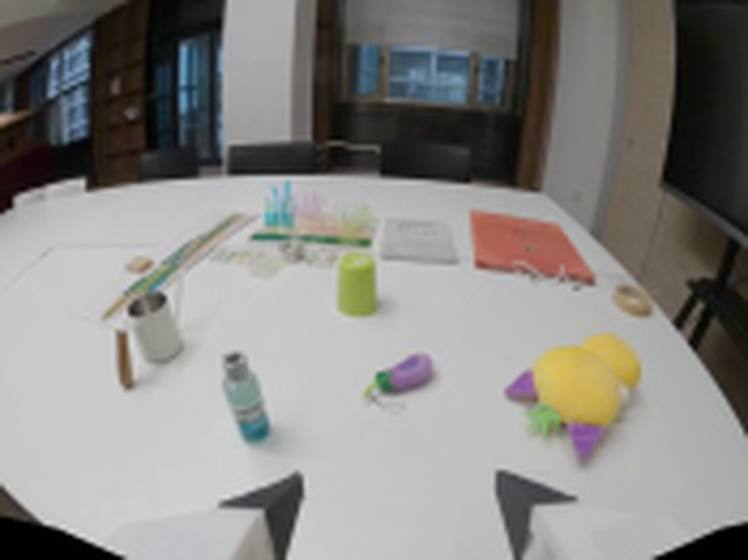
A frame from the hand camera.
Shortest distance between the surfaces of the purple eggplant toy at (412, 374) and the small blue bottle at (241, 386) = 133 mm
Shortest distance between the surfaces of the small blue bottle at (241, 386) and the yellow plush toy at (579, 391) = 300 mm
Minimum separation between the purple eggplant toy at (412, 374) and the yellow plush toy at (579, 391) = 108 mm
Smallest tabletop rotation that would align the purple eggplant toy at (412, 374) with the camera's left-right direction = 24 degrees
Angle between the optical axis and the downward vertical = 61 degrees
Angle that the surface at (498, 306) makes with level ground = 0 degrees
